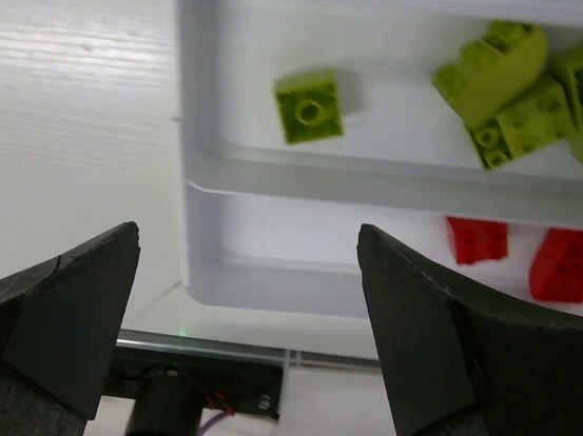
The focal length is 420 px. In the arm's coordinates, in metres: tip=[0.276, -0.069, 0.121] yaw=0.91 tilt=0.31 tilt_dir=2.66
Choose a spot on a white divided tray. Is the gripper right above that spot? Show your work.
White divided tray: pixel (277, 212)
Where the gripper would land: (264, 112)
Offset right in the picture ≈ 0.009 m
Offset up in the picture ≈ -0.073 m
Picture right, in the arm's axes = (cos(yaw), sin(yaw)) = (cos(0.91), sin(0.91)) = (0.614, 0.790)
Picture up, in the arm's axes = (-sin(yaw), cos(yaw)) = (-0.790, 0.614)
Move = offset right × picture right + offset up × picture up = 0.009 × (0.614, 0.790) + (-0.073) × (-0.790, 0.614) = (0.063, -0.038) m
New position = tip + move = (0.276, -0.069) + (0.063, -0.038) = (0.339, -0.107) m
Distance to move = √(0.063² + (-0.038)²) = 0.074 m
Lined up (within 0.02 m)? 0.074 ≥ 0.02, so no
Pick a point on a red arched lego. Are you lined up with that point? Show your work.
Red arched lego: pixel (477, 240)
Where the gripper would land: (264, 112)
Offset right in the picture ≈ 0.133 m
Offset up in the picture ≈ -0.074 m
Picture right, in the arm's axes = (cos(yaw), sin(yaw)) = (cos(0.91), sin(0.91)) = (0.614, 0.790)
Picture up, in the arm's axes = (-sin(yaw), cos(yaw)) = (-0.790, 0.614)
Move = offset right × picture right + offset up × picture up = 0.133 × (0.614, 0.790) + (-0.074) × (-0.790, 0.614) = (0.140, 0.060) m
New position = tip + move = (0.276, -0.069) + (0.140, 0.060) = (0.416, -0.009) m
Distance to move = √(0.140² + 0.060²) = 0.152 m
Lined up (within 0.02 m)? 0.152 ≥ 0.02, so no
